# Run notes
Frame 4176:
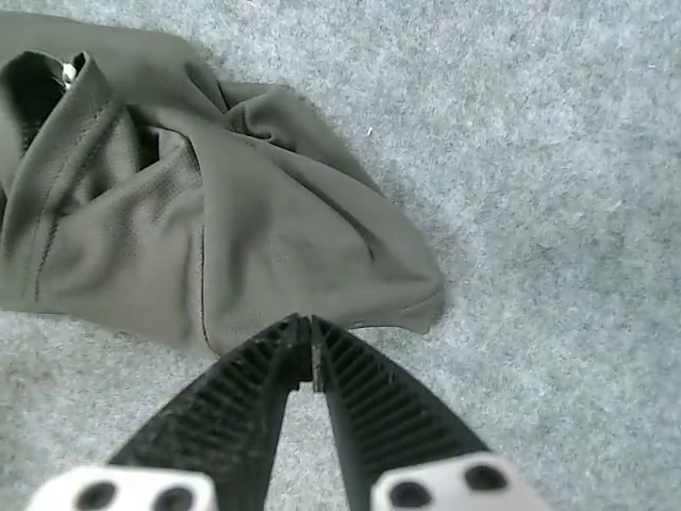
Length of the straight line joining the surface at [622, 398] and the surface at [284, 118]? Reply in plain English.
My estimate is 18.9 cm.
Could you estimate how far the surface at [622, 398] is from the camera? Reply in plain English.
Estimated at 21.4 cm.
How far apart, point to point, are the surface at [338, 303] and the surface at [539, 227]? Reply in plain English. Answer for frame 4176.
Looks like 9.2 cm.
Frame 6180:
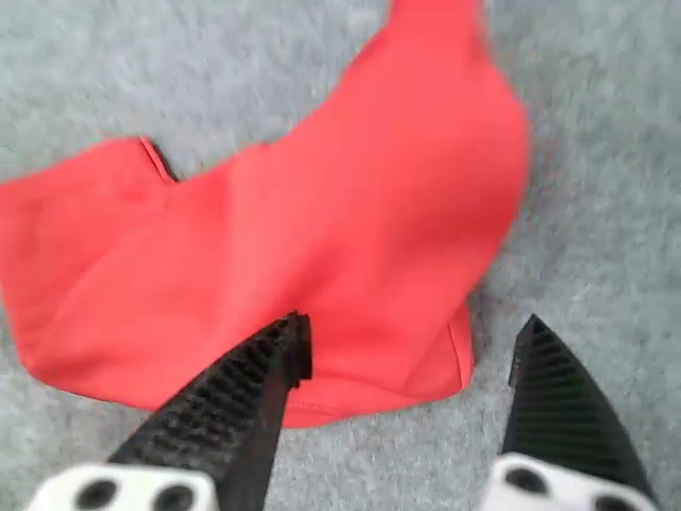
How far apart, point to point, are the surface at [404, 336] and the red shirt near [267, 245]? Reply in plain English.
Somewhere around 8.0 cm.
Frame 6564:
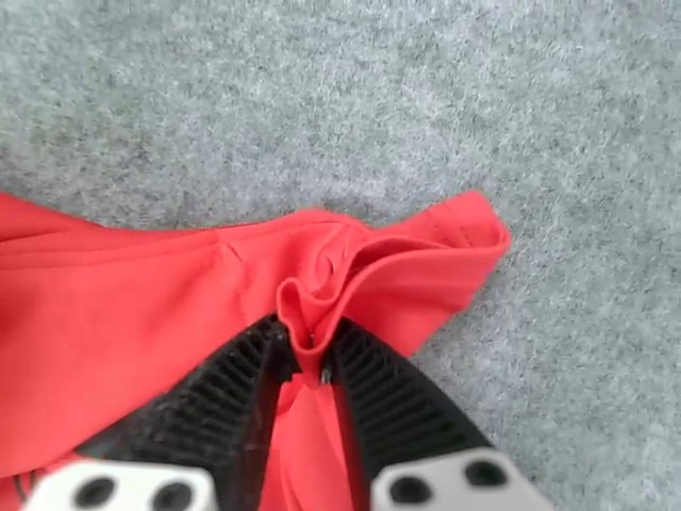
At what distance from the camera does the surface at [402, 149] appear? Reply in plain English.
About 18.0 cm from the camera.
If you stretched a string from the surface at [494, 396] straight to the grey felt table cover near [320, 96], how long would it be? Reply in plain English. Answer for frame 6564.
About 13.6 cm.
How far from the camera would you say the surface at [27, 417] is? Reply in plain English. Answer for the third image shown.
The depth is 16.8 cm.
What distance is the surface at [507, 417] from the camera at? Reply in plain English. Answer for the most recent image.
About 19.8 cm from the camera.
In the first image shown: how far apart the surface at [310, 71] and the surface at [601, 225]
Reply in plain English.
Roughly 13.7 cm in a straight line.
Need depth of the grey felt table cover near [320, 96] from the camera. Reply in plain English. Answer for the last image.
17.5 cm.
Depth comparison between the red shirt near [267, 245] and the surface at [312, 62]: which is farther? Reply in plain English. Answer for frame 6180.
That's the surface at [312, 62].
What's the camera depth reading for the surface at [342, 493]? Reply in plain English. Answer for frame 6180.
27.5 cm from the camera.
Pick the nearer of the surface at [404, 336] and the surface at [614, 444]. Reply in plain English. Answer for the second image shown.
The surface at [614, 444] is the nearer one.
